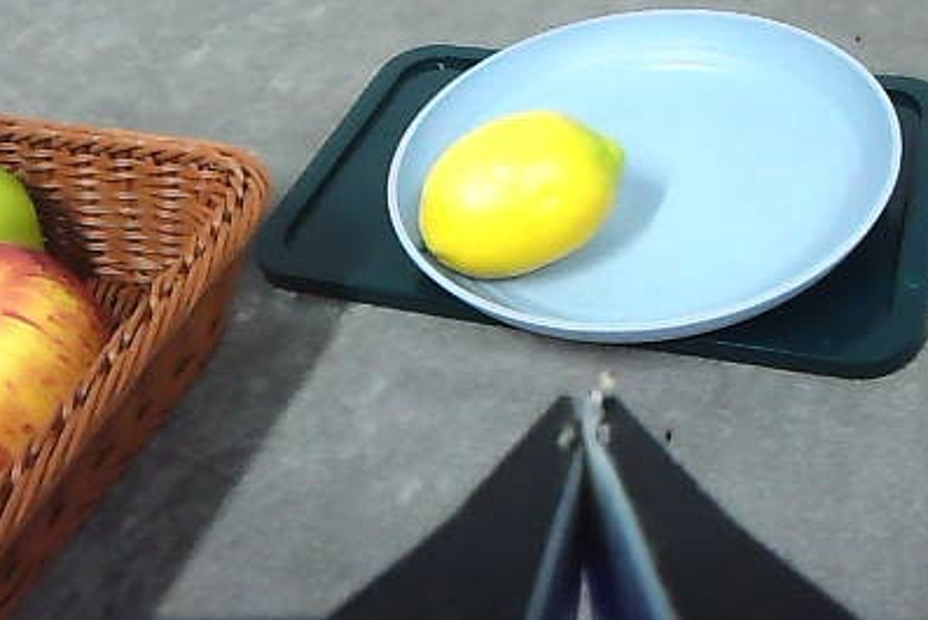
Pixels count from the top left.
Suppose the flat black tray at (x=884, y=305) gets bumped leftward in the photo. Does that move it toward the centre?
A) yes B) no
A) yes
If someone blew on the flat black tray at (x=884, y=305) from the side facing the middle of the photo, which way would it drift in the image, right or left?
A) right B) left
A) right
